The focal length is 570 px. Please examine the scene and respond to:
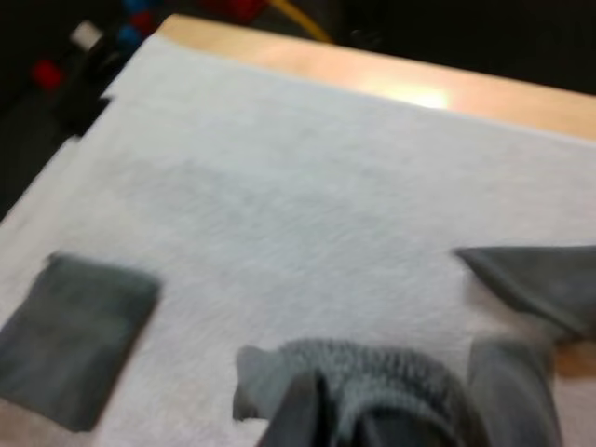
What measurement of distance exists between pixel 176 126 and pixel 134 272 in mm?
188

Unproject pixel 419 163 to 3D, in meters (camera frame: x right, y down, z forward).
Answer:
(0.111, -0.067, 0.549)

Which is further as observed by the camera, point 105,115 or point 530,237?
point 105,115

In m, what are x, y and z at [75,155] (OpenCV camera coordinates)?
(-0.276, -0.093, 0.689)

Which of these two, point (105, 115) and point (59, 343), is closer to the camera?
point (59, 343)

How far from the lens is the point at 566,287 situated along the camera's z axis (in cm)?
44.6

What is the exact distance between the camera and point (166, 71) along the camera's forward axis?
71.3 cm

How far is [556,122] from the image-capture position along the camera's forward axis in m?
0.53

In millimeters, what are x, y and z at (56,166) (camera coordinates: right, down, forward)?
(-299, -80, 689)

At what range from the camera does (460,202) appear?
1.700 feet

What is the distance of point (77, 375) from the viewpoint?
505mm

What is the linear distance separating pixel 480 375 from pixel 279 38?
47.4cm

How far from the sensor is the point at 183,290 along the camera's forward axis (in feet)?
1.84

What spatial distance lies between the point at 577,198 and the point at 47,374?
1.603 feet

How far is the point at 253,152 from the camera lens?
2.020 feet

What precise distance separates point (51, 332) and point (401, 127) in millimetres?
392

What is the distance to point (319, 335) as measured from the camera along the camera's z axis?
49.9cm

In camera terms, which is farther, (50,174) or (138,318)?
(50,174)

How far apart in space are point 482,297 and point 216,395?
244 millimetres

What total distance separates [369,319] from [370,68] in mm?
286

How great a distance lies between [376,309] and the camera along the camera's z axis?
1.624ft
